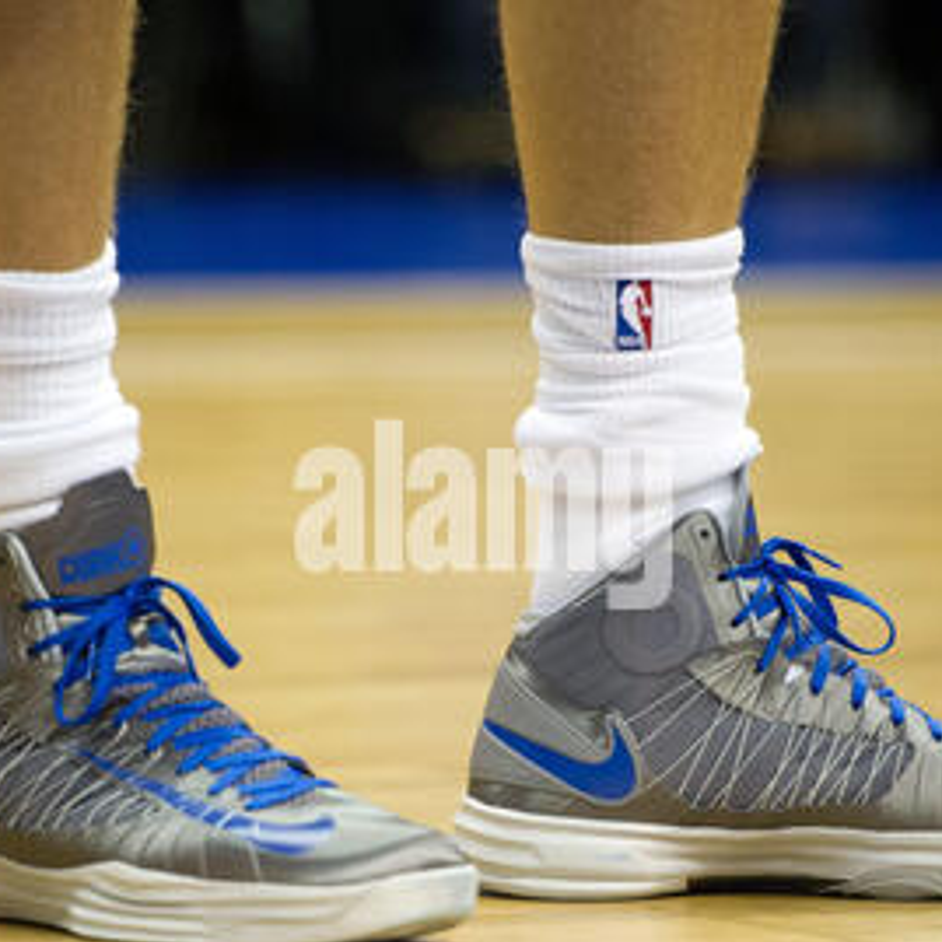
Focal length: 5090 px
Q: What's the actual width across the white crew sock at (x=628, y=400) in meters? Round it. Use a full sentence.
A: For the white crew sock at (x=628, y=400), the width is 0.1 m.
Q: Camera distance of the white crew sock at (x=628, y=400) in meters? Round it. Use a full sentence.
A: The distance between the lens and the white crew sock at (x=628, y=400) is 2.4 m.
Q: Work out how far the white rubber sole at (x=800, y=852) is from the camera's viewpoint. Use meters. Round it. Use a full sentence.
A: Along the camera's viewing axis, the white rubber sole at (x=800, y=852) is 2.4 m out.
Q: What's the straight distance from the white crew sock at (x=628, y=400) over to the grey basketball shoe at (x=772, y=754) in meters? Round it. Use a full sentence.
A: The real-world distance between the white crew sock at (x=628, y=400) and the grey basketball shoe at (x=772, y=754) is approximately 0.2 m.
Q: how far is it the nike swoosh logo at (x=218, y=817) to the white rubber sole at (x=800, y=852)
Use meters. Round it. Use a full sentence.
A: The distance separating the nike swoosh logo at (x=218, y=817) and the white rubber sole at (x=800, y=852) is roughly 0.3 m.
